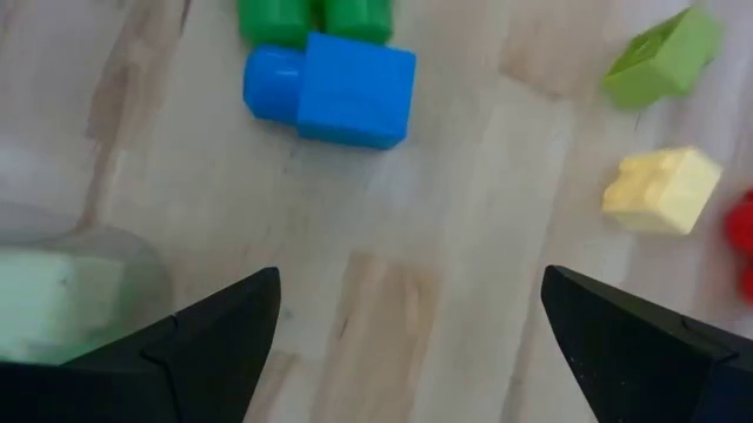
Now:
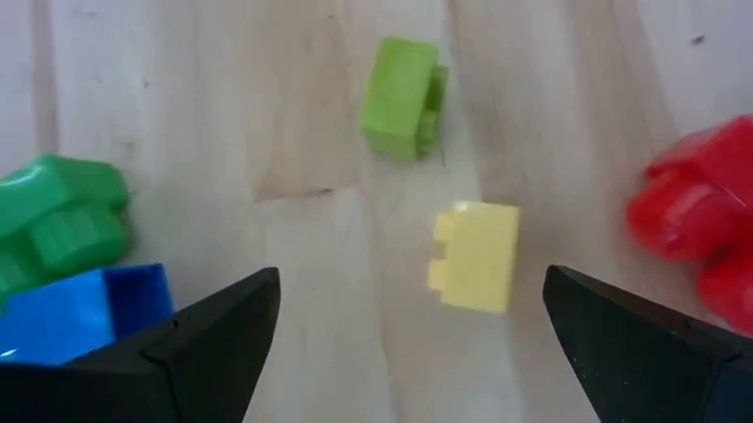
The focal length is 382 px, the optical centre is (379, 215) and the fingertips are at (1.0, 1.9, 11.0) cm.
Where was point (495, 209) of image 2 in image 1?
[710, 163]
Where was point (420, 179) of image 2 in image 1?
[620, 124]
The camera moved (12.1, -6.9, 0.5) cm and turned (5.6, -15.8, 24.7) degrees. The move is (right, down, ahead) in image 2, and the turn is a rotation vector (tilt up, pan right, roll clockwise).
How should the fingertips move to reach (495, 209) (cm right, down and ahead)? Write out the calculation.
Match in image 1: (710, 163)
Lens distortion: small
With the camera's turn undone = (710, 163) rotated by (-5.6, 15.8, -24.7) degrees = (869, -12)
Parallax in x = 869 - 495 = 374 px
Pixels from centre = 869 - 379 = 490 px
Depth = (focal length * move right - pixels from centre * move ahead) / parallax = (382 * 12.1 - 490 * 0.5) / 374 = (4622.2 - 245) / 374 = 4377.2 / 374 = 11.7 cm
Right of the camera = (x - centre x) * depth / focal length = (495 - 379) * 11.7 / 382 = 3.6 cm
Down from the camera = (y - centre y) * depth / focal length = (209 - 215) * 11.7 / 382 = -0.2 cm
Offset = (right, down, depth) - fingertips = (3.6, -0.2, 11.7) - (1.0, 1.9, 11.0) = (2.6, -2.1, 0.7) cm
If I closed now, would that point be between the fingertips? maybe
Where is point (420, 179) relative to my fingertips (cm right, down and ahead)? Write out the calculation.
Match in image 1: (620, 124)
Lens distortion: small
With the camera's turn undone = (620, 124) rotated by (-5.6, 15.8, -24.7) degrees = (715, 11)
Parallax in x = 715 - 420 = 295 px
Pixels from centre = 715 - 379 = 336 px
Depth = (focal length * move right - pixels from centre * move ahead) / parallax = (382 * 12.1 - 336 * 0.5) / 295 = (4622.2 - 168) / 295 = 4454.2 / 295 = 15.1 cm
Right of the camera = (x - centre x) * depth / focal length = (420 - 379) * 15.1 / 382 = 1.6 cm
Down from the camera = (y - centre y) * depth / focal length = (179 - 215) * 15.1 / 382 = -1.4 cm
Offset = (right, down, depth) - fingertips = (1.6, -1.4, 15.1) - (1.0, 1.9, 11.0) = (0.6, -3.3, 4.1) cm
If I closed now, would that point be between the fingertips? no
